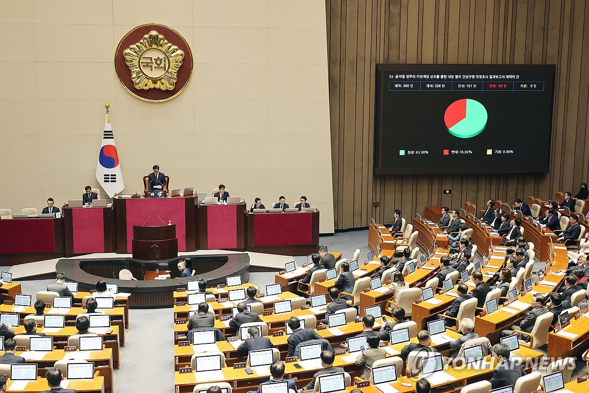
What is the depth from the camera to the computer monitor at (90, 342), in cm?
702.0
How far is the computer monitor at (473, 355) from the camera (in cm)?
643.8
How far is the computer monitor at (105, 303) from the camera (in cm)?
890.6
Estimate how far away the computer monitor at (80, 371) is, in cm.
620.3
